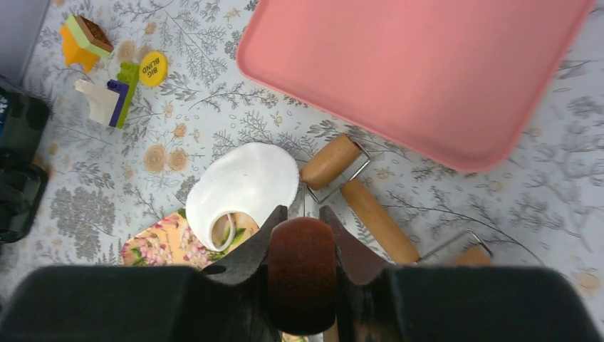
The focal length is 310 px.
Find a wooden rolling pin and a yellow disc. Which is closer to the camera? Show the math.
Wooden rolling pin: pixel (336, 156), depth ≈ 29.4 cm
Yellow disc: pixel (154, 64), depth ≈ 42.9 cm
Comparison: 29.4 < 42.9
Answer: wooden rolling pin
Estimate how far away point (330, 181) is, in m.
0.308
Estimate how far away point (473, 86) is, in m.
0.275
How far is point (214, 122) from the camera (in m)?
0.385
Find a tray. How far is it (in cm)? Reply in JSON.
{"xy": [431, 70], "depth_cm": 29.0}
